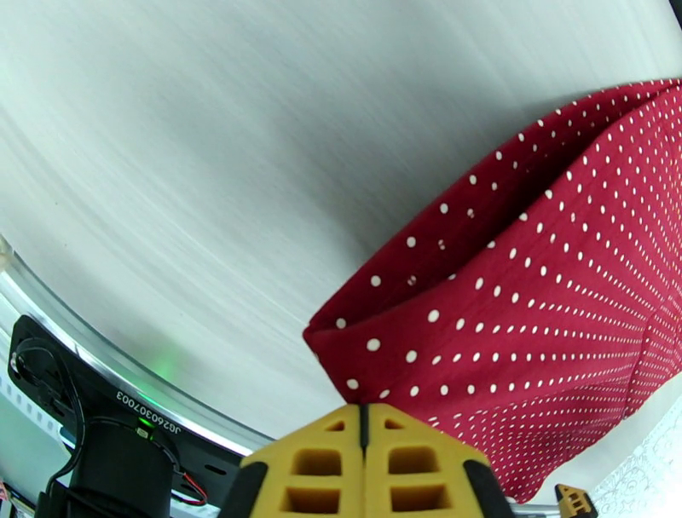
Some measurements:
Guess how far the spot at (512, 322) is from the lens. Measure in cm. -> 17.2
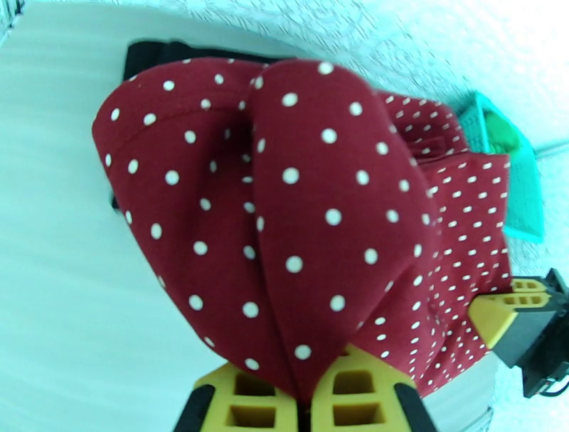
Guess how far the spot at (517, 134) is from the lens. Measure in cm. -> 50.4
